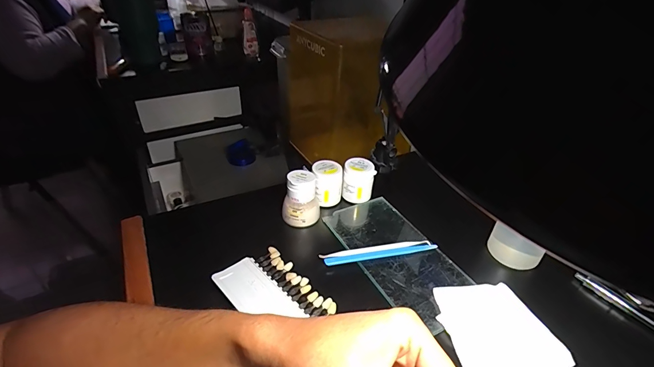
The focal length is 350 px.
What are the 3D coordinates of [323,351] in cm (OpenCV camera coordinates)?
(-0.2, 9.6, 19.7)

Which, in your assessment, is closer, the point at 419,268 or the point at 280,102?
the point at 419,268

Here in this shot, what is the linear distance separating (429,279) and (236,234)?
28.1 cm

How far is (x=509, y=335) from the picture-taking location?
33.7cm

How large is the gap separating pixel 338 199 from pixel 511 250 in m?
0.23

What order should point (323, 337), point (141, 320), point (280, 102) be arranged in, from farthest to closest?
point (280, 102), point (141, 320), point (323, 337)

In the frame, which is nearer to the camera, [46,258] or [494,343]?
[494,343]

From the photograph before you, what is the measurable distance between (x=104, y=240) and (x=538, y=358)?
67.96 inches

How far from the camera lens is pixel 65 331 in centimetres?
25.1

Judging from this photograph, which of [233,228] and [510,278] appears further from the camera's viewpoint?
[233,228]

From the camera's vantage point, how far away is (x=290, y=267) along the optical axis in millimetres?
393

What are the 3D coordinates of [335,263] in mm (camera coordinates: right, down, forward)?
(10, 92, 396)

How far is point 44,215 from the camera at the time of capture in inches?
55.81

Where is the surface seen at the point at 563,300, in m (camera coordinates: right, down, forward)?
(0.274, 0.136, 0.401)

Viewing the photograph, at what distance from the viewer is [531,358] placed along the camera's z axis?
318 millimetres

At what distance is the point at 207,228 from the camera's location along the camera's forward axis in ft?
1.61

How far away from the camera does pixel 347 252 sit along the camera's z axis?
406 mm

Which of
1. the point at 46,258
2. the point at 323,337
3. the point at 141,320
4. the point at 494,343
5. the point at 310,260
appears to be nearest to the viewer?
the point at 323,337

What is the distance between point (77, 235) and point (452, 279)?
5.470 feet

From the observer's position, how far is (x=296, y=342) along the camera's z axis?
208mm

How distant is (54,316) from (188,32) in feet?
2.87

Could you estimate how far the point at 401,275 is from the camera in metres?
0.39

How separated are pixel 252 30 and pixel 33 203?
1.10m
